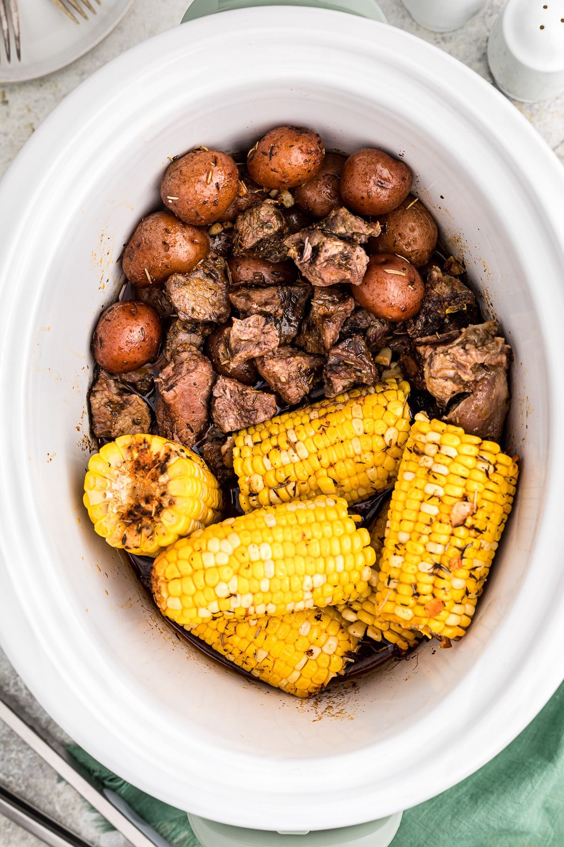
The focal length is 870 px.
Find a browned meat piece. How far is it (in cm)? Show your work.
Position in the image: (184, 396)
Endpoints: (180, 443), (191, 347)
Apparent size = √((191 - 180)² + (443 - 347)²) = 97 px
Actual size ≈ 5.0 cm
Distance from the camera = focal length · actual size / apparent size = 870 · 5.0 / 97 = 44.8 cm
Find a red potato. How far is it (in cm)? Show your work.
Position in the image: (163, 249)
Endpoints: (122, 266), (205, 231)
Apparent size = √((205 - 122)² + (266 - 231)²) = 90 px
Actual size ≈ 4.5 cm
Distance from the camera = focal length · actual size / apparent size = 870 · 4.5 / 90 = 43.5 cm
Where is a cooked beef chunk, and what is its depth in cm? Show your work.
Position in the image: (471, 377)
Endpoints: (460, 333), (486, 437)
Apparent size = √((486 - 460)² + (437 - 333)²) = 107 px
Actual size ≈ 5.2 cm
Distance from the camera = focal length · actual size / apparent size = 870 · 5.2 / 107 = 42.3 cm
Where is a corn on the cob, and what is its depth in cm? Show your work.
Position in the image: (442, 529)
Endpoints: (422, 632), (463, 430)
Apparent size = √((463 - 422)² + (632 - 430)²) = 206 px
Actual size ≈ 9.4 cm
Distance from the camera = focal length · actual size / apparent size = 870 · 9.4 / 206 = 39.7 cm
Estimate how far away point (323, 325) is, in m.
0.45
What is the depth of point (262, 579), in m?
0.41
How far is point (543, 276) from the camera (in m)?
0.38
